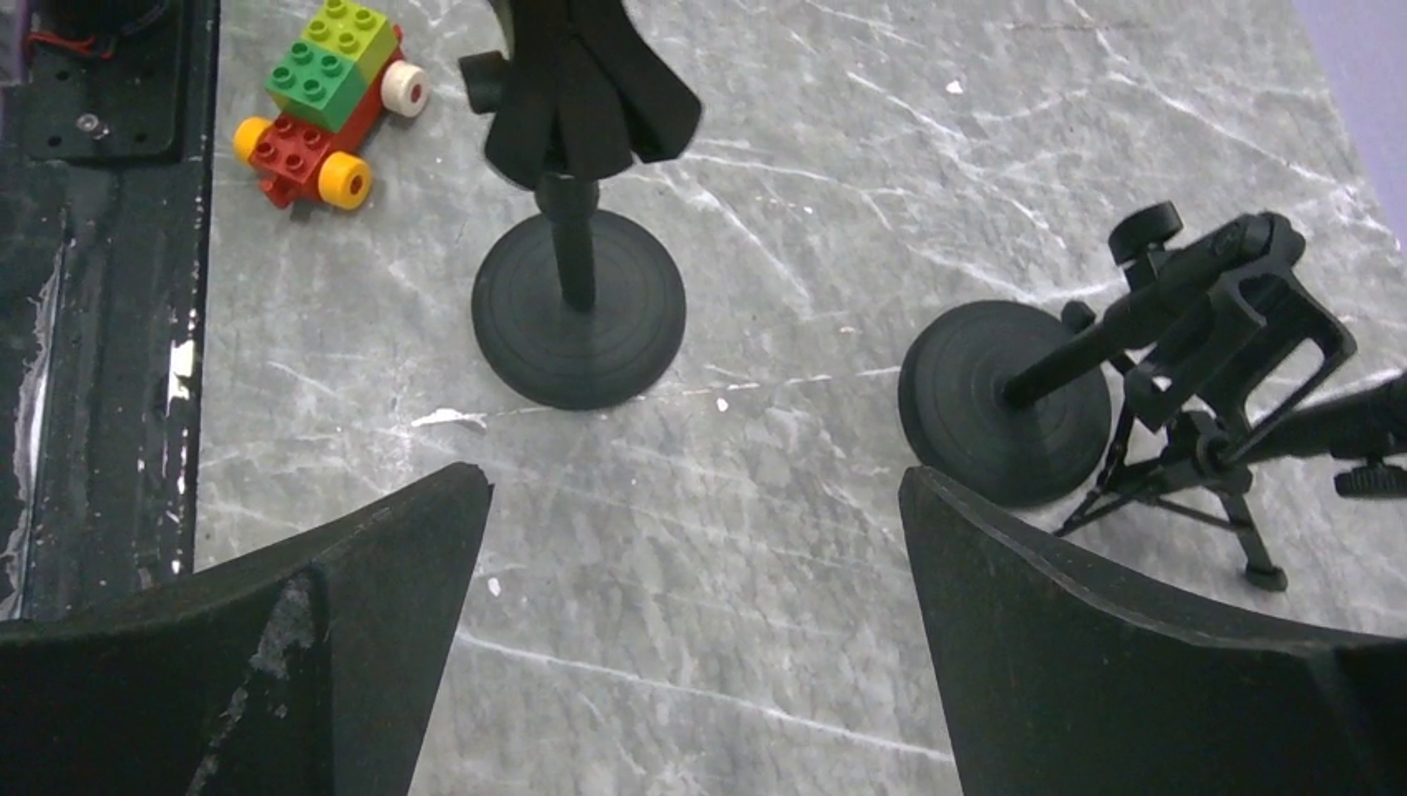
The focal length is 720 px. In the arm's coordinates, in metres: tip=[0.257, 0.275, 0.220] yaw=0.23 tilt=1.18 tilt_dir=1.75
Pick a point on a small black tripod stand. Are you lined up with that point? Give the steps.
Small black tripod stand: pixel (1004, 393)
Where the gripper would land if it went straight down: (658, 563)
Gap right in the picture ~ 0.179 m
Gap up in the picture ~ 0.086 m
Picture right, in the arm's axes = (cos(yaw), sin(yaw)) = (cos(0.23), sin(0.23)) = (0.974, 0.228)
Picture up, in the arm's axes = (-sin(yaw), cos(yaw)) = (-0.228, 0.974)
Move = gap right * picture right + gap up * picture up = 0.179 * (0.974, 0.228) + 0.086 * (-0.228, 0.974) = (0.155, 0.125) m
Goal = tip + move = (0.257, 0.275) + (0.155, 0.125) = (0.412, 0.400) m
Distance to move = sqrt(0.155**2 + 0.125**2) = 0.199 m
Lined up (within 0.02 m)? 0.199 >= 0.02, so no
